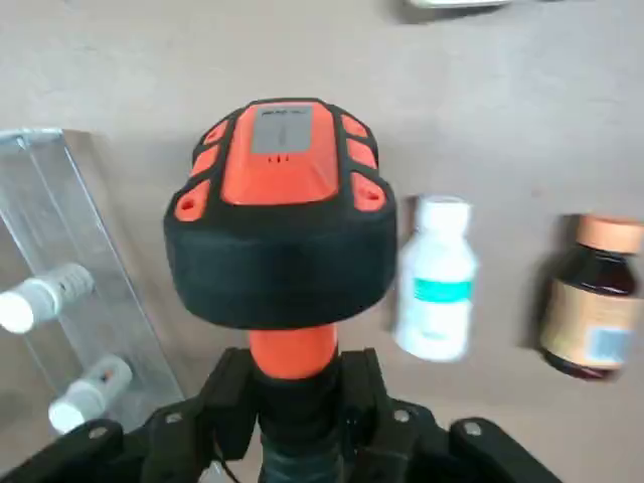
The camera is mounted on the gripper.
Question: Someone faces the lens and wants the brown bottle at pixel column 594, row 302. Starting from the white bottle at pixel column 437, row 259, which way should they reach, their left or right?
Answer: left

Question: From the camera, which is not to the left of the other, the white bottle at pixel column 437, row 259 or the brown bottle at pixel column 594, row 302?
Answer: the brown bottle

